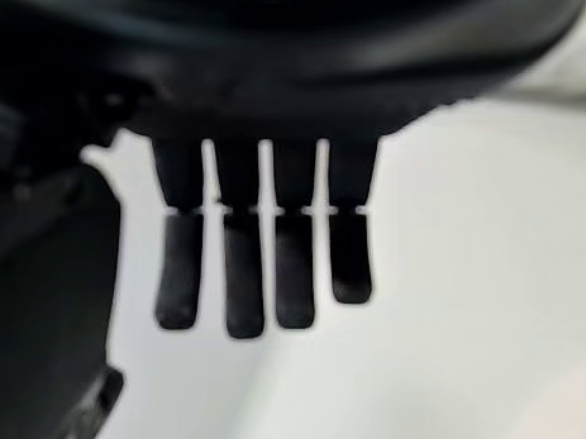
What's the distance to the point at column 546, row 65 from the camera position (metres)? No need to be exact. 0.48m
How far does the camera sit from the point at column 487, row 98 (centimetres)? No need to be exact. 51cm
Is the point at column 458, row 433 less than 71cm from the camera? yes
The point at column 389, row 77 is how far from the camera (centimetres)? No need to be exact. 6cm
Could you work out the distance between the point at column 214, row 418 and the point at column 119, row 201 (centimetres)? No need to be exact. 55cm
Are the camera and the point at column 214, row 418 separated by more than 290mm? yes
